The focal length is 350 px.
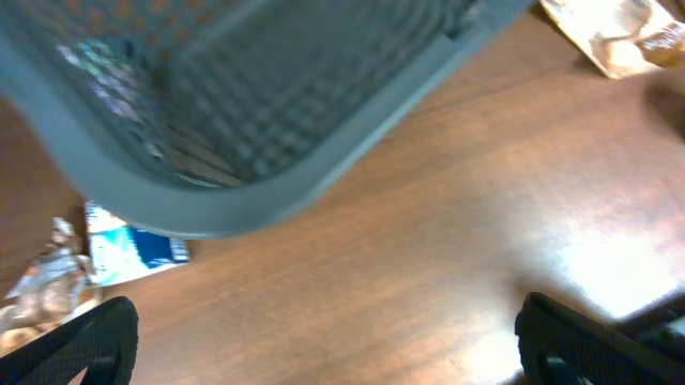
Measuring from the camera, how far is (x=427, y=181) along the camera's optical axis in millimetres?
427

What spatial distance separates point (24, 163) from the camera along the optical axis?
411 millimetres

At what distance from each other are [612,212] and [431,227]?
231mm

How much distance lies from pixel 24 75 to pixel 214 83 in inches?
10.67

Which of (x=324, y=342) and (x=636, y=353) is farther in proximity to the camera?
(x=324, y=342)

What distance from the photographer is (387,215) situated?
1.369ft

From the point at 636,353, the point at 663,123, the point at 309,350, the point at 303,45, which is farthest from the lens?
the point at 663,123

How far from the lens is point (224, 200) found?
13.4cm

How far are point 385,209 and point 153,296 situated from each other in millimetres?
284

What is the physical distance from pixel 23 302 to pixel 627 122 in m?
0.728

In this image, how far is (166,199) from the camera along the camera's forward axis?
0.440 ft

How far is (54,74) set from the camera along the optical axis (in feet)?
0.494

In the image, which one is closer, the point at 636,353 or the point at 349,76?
the point at 636,353

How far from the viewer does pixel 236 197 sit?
0.440ft

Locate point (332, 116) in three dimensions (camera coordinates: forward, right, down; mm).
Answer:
(404, -13, -91)

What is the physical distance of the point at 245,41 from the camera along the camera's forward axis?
0.413m

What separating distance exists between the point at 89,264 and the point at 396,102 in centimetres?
36.3

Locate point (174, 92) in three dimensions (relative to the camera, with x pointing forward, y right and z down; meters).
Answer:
(0.398, -0.194, -0.117)

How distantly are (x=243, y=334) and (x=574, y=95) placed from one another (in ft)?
1.678

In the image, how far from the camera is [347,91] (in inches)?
16.17

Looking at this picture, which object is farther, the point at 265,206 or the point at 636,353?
the point at 265,206

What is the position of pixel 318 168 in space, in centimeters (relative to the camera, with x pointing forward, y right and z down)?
(13.9, -1.0, -1.0)

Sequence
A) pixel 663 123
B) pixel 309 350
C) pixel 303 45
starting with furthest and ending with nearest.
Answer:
pixel 663 123 > pixel 303 45 > pixel 309 350
